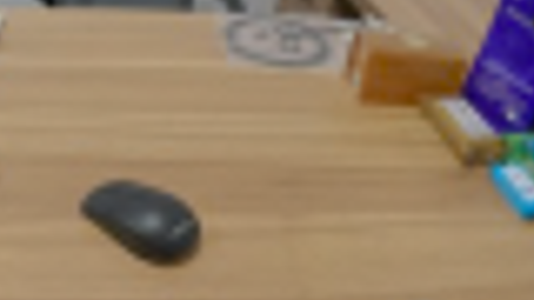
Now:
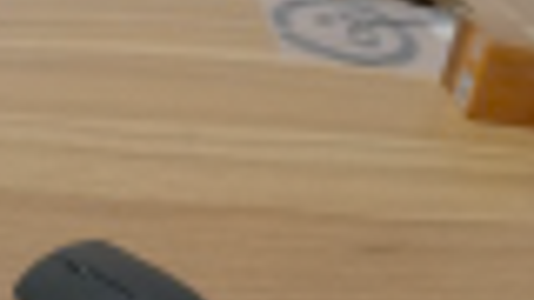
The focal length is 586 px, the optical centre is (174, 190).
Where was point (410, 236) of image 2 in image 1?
[307, 175]
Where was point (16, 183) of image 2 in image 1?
[68, 152]
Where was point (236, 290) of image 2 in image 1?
[202, 203]
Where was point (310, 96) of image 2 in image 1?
[248, 92]
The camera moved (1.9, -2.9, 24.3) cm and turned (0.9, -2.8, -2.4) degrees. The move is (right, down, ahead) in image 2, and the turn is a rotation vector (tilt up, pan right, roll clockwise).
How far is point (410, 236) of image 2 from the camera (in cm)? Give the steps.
Same point in image 1: (307, 175)
Lens distortion: too large to triangulate
Depth by eye ≈ 34.0 cm
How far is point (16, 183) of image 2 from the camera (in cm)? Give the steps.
Same point in image 1: (68, 152)
Lens distortion: small
With the camera's turn undone = (68, 152) rotated by (-0.9, 2.8, 2.4) degrees = (99, 158)
Disparity in x = 99 − 16 = 83 px
Pixels from centre = 99 − 174 = -75 px
Depth = (focal length × move right − pixels from centre × move ahead) ÷ disparity = (586 × 1.9 − (-75) × 24.3) ÷ 83 = (1113.4 − (-1822.5)) ÷ 83 = 2935.9 ÷ 83 = 35.4 cm
